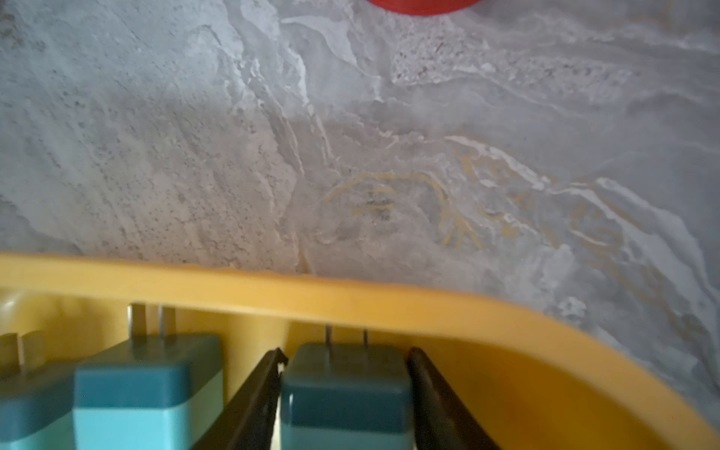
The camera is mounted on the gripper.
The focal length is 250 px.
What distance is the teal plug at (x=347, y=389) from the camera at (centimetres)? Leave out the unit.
7.3

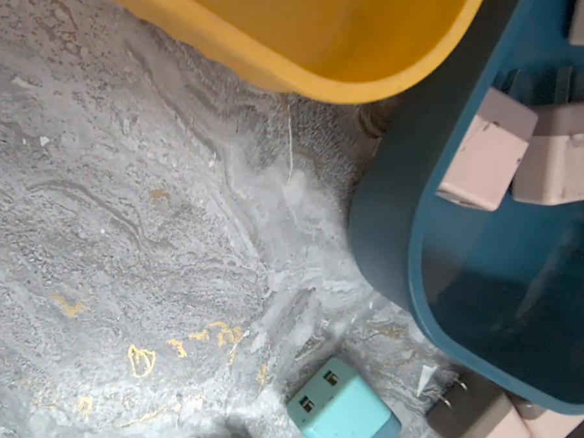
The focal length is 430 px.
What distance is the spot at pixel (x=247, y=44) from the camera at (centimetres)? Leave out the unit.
13.2

